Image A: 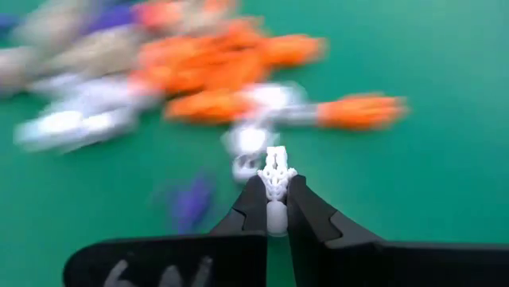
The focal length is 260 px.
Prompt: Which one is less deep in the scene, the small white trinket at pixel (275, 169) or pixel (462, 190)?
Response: the small white trinket at pixel (275, 169)

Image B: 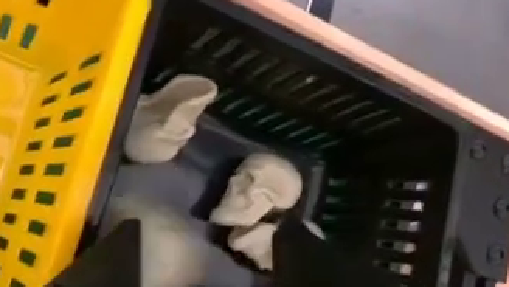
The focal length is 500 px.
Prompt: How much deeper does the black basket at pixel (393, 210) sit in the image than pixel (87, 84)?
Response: 2.5 in

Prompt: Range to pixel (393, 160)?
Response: 7.5 in

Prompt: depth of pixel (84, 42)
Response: 5.1 in

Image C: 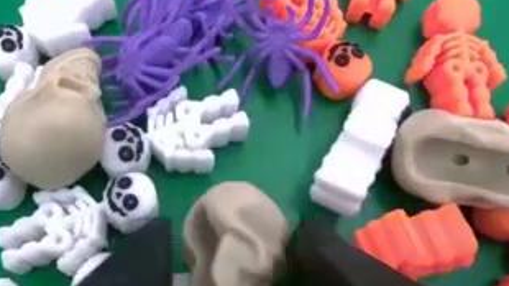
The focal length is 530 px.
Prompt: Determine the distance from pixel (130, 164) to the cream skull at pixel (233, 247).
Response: 1.3 in

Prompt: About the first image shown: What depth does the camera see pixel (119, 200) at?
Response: 4.7 in

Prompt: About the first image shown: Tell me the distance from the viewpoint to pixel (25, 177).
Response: 4.9 in

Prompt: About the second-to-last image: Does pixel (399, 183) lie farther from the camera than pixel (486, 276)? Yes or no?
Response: no

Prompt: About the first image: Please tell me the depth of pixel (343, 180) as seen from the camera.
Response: 5.2 in

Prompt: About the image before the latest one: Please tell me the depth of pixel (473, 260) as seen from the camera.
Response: 8.4 in

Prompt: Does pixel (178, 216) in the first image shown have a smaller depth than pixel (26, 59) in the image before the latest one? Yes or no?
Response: yes

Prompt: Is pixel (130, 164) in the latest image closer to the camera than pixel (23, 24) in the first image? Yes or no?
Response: yes

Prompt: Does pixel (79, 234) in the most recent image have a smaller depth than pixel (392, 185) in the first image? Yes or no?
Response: yes

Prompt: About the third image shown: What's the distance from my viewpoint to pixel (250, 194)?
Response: 4.3 in

